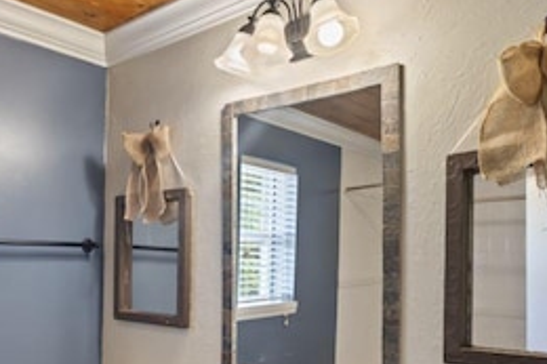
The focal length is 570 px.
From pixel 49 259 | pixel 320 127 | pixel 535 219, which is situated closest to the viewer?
pixel 535 219

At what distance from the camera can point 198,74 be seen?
6.98ft

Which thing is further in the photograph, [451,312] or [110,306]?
[110,306]

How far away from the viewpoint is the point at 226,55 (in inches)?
74.3

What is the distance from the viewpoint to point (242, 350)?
1880 mm

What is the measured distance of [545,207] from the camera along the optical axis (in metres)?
1.40

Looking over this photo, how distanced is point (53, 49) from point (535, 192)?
1.80m

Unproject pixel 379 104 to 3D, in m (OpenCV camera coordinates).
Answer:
(0.28, -0.20, 1.68)

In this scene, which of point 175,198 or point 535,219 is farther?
point 175,198

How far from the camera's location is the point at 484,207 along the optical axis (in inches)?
58.3

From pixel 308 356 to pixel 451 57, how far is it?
3.02 ft

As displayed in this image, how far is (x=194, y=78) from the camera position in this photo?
2.14m

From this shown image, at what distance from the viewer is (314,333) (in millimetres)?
1738

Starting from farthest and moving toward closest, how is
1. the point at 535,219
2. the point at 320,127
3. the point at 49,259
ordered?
1. the point at 49,259
2. the point at 320,127
3. the point at 535,219

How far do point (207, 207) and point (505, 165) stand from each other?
100cm

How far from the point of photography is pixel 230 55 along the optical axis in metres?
1.88

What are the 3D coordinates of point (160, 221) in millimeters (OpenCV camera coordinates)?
(-443, 158, 2152)

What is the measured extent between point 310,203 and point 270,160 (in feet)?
0.72

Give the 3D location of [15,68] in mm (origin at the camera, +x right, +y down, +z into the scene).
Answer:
(-1000, -435, 2128)

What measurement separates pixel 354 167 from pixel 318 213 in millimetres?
178

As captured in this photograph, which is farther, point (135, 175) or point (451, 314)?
point (135, 175)

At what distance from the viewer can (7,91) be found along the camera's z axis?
2.09 meters

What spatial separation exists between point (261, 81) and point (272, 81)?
0.14 ft
